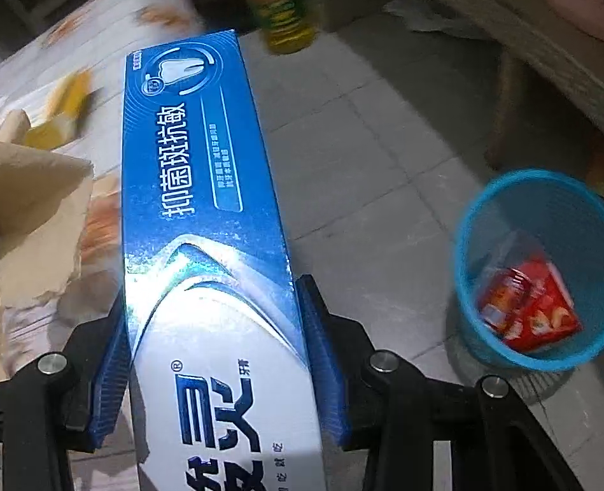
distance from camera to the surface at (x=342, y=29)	101.9 cm
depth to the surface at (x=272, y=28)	95.6 cm
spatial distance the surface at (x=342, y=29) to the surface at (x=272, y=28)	21.3 cm
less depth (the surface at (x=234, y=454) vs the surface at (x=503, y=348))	the surface at (x=234, y=454)
